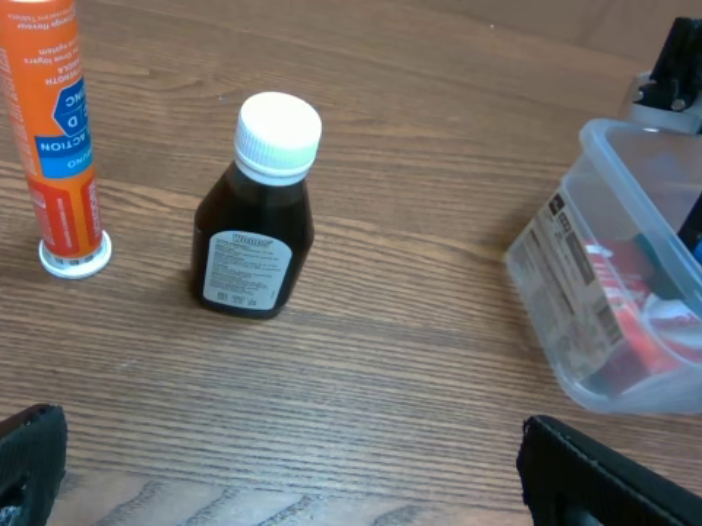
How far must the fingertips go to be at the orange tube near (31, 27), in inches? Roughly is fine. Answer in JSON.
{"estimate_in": 5}
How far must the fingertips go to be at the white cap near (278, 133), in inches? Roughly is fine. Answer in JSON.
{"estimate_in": 4}
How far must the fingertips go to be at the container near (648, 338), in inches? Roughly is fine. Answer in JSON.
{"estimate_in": 8}
